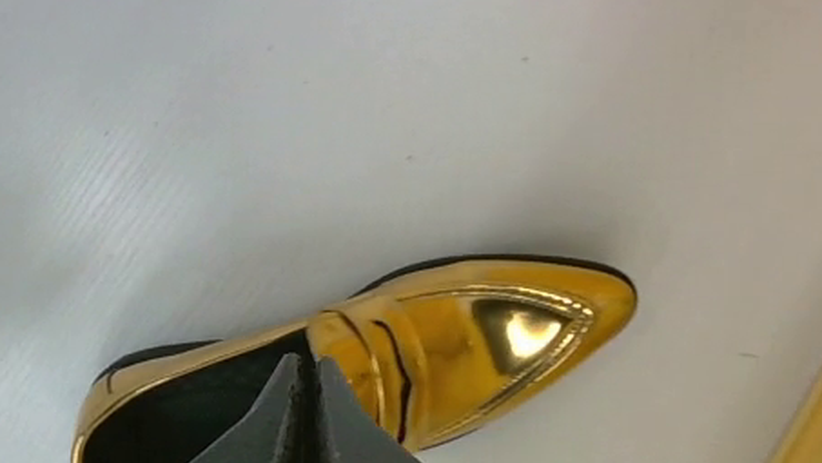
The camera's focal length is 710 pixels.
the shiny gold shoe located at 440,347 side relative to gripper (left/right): right
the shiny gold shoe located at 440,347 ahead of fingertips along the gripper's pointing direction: 10.4 centimetres
